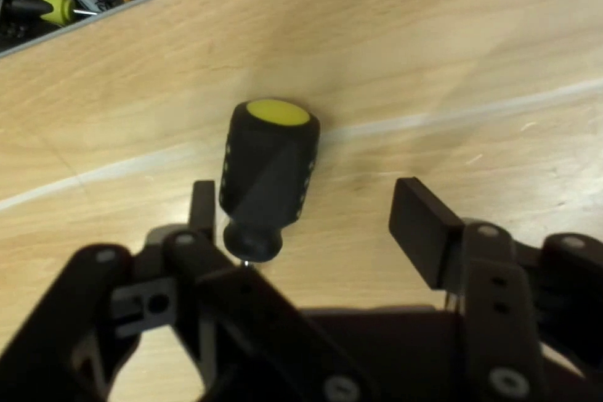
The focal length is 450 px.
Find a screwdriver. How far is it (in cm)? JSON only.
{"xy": [268, 162], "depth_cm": 15.0}
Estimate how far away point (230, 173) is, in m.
0.158
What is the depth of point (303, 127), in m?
0.150
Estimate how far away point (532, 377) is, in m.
0.069
